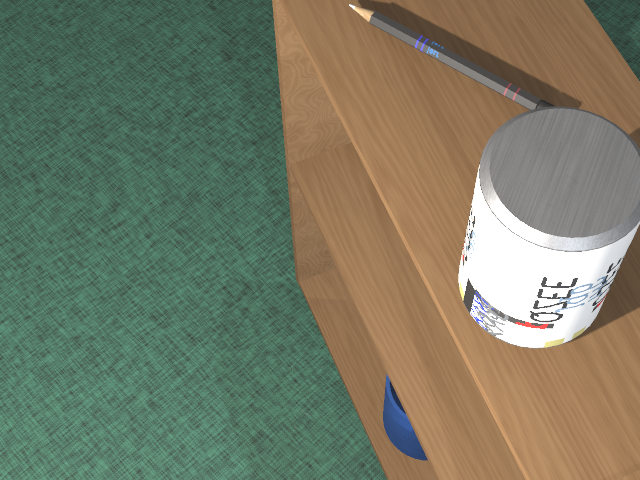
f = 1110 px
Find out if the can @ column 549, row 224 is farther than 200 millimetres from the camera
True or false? true
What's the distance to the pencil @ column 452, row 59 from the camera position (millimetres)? 637
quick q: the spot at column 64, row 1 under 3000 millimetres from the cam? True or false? true
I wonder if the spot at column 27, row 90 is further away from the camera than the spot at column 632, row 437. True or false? true
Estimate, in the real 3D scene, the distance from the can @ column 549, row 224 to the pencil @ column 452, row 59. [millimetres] 197
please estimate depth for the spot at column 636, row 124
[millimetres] 622
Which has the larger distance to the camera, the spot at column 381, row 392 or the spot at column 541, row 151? spot at column 381, row 392
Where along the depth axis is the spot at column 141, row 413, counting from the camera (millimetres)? 972
